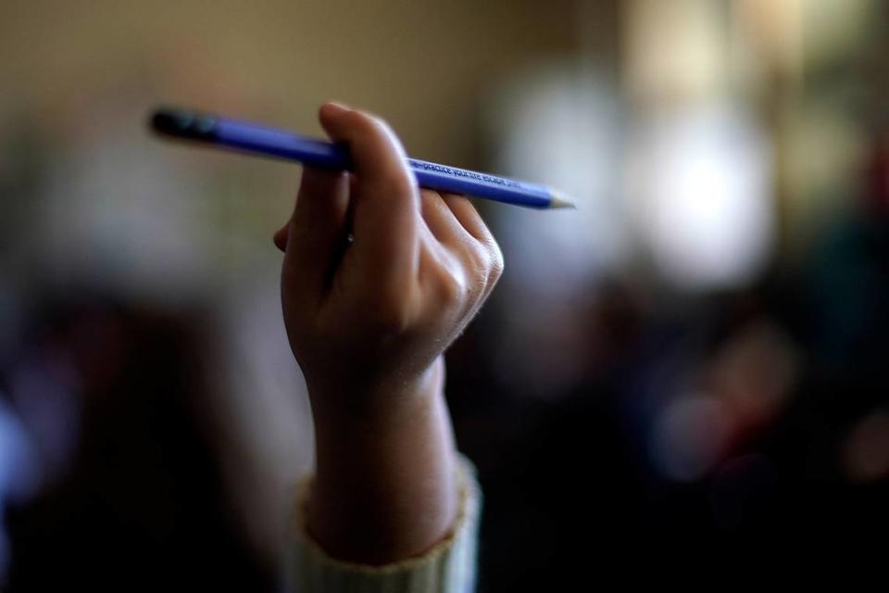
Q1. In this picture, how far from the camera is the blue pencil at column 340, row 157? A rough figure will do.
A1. 48 centimetres

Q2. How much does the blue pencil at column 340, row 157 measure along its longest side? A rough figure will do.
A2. 17 centimetres

